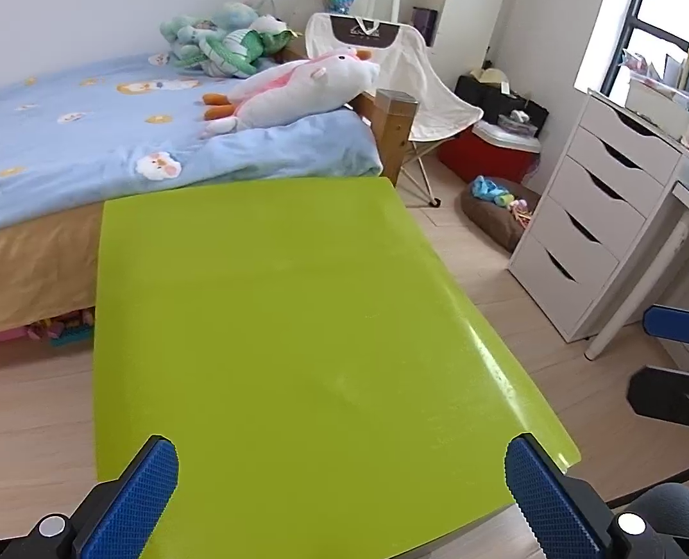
[request] At what distance from the camera does the red box located at (493, 154) appear? Give it in cm. Return JSON.
[reply] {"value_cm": 162.1}
[request] What is the distance between the camera and the surface at (213, 310)? Give it in cm. Return JSON.
[reply] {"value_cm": 41.7}
[request] If you stretched a string from the surface at (529, 318) straight to the red box located at (493, 154), how long would it be? Give it in cm. Return JSON.
[reply] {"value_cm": 85.1}
[request] how far is the white folding chair located at (403, 71) from the lime-green table located at (287, 347) in real life
Give it in cm. Return JSON.
[reply] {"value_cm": 145.6}
[request] The white folding chair located at (403, 71) vs the lime-green table located at (287, 347): is the first one nearer the camera? Return JSON.
[reply] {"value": false}
[request] Using depth, how far is the surface at (419, 24) from the surface at (213, 310)? Give it in cm. Return JSON.
[reply] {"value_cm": 172.5}
[request] Which would the camera see as farther away: the surface at (529, 318) or the surface at (24, 481)? Return JSON.
[reply] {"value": "surface at (529, 318)"}
